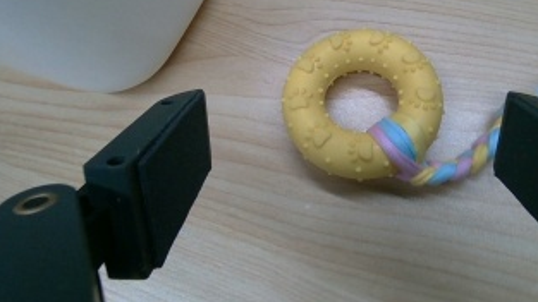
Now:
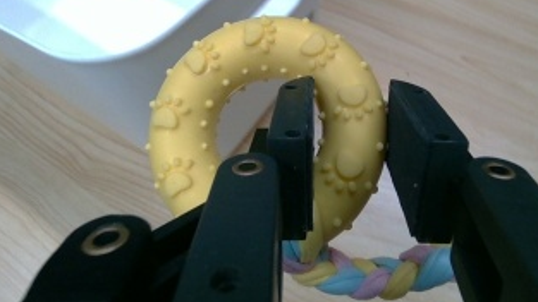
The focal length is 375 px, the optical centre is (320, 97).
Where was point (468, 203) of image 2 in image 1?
on the gripper
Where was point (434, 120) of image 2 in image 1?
on the gripper
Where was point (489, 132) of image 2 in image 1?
out of view
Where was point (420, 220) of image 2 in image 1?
on the gripper
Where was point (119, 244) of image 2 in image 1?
on the gripper
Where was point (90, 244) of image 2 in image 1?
on the gripper
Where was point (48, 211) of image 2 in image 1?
out of view
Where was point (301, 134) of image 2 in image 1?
on the gripper
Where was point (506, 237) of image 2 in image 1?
on the gripper
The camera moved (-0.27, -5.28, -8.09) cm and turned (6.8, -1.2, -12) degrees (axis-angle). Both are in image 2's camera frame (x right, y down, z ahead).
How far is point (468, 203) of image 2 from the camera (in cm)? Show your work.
Match in image 1: it moves with the camera, so can't triangulate
Depth: about 6.8 cm
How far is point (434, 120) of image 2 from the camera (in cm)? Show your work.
Match in image 1: it moves with the camera, so can't triangulate
Depth: about 8.0 cm
